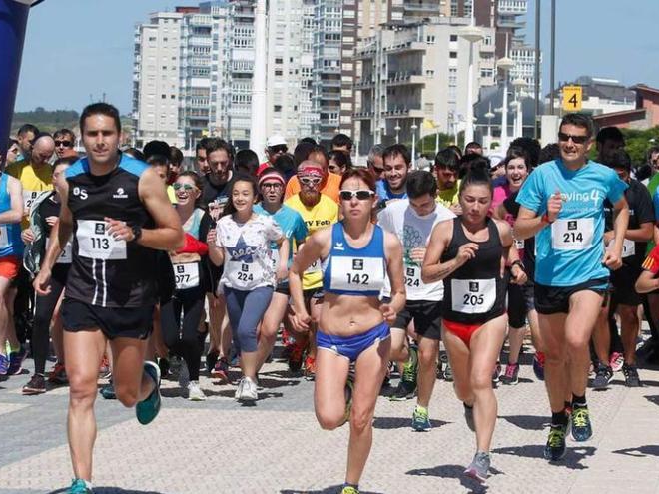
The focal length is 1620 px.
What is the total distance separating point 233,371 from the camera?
14.6m

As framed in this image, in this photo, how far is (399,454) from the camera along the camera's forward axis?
33.7 ft

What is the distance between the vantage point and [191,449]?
10305mm

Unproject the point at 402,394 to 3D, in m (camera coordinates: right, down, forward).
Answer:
(0.59, 1.19, 13.04)

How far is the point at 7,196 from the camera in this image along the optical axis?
13904 millimetres

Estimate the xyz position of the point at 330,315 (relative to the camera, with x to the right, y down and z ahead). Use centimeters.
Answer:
(1, 37, 865)

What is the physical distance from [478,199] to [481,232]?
228 millimetres

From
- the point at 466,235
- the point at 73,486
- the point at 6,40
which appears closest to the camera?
the point at 73,486

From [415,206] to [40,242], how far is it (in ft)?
11.9

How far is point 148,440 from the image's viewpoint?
10.7 meters

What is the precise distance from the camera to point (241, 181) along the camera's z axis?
42.3 feet

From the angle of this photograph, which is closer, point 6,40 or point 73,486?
point 73,486

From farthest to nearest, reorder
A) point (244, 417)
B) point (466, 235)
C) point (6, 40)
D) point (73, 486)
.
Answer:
point (6, 40) > point (244, 417) > point (466, 235) > point (73, 486)

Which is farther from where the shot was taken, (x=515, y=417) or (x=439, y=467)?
(x=515, y=417)

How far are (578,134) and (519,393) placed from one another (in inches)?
159

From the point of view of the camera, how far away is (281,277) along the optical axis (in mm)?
12473

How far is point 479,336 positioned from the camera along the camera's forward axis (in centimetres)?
931

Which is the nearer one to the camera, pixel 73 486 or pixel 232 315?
pixel 73 486

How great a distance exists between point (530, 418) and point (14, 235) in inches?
195

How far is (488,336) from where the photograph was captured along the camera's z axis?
30.4ft

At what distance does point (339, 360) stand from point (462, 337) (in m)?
1.17

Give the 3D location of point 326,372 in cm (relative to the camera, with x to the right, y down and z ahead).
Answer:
(-2, 66, 848)

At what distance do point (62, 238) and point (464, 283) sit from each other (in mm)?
2312
